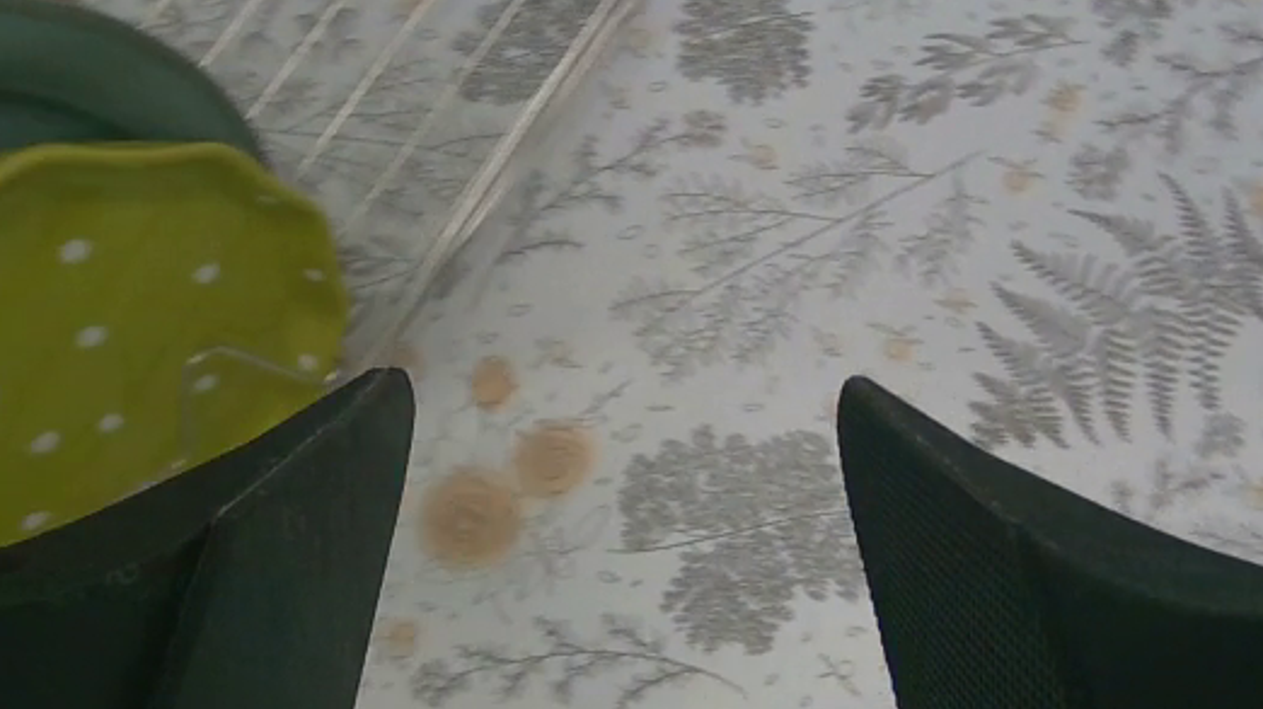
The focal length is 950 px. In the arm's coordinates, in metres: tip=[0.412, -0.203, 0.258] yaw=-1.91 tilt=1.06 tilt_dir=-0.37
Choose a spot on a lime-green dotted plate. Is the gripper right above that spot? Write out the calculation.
Lime-green dotted plate: pixel (100, 315)
Where the gripper would land: (585, 426)
Gap right in the image ~ -0.143 m
Gap up in the image ~ 0.027 m
Image right, in the arm's axes = (cos(yaw), sin(yaw)) = (cos(-1.91), sin(-1.91)) = (-0.333, -0.943)
Image up, in the arm's axes = (-sin(yaw), cos(yaw)) = (0.943, -0.333)
Move = gap right * image right + gap up * image up = -0.143 * (-0.333, -0.943) + 0.027 * (0.943, -0.333) = (0.073, 0.126) m
New position = tip + move = (0.412, -0.203) + (0.073, 0.126) = (0.485, -0.077) m
Length of the move = sqrt(0.073**2 + 0.126**2) = 0.146 m
Lined up (within 0.02 m)? 0.146 >= 0.02, so no
